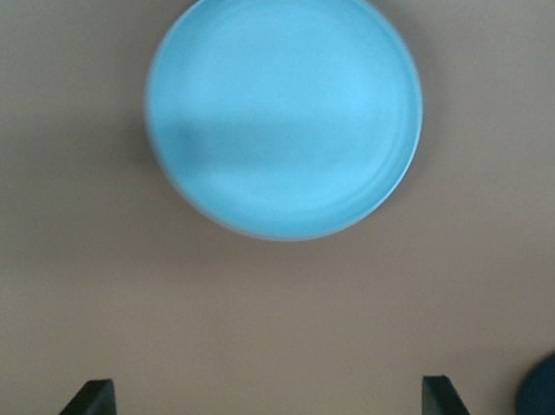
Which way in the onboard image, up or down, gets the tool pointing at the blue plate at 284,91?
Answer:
up
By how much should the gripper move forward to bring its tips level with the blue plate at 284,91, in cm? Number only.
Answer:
23.8
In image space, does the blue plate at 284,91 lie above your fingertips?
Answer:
yes
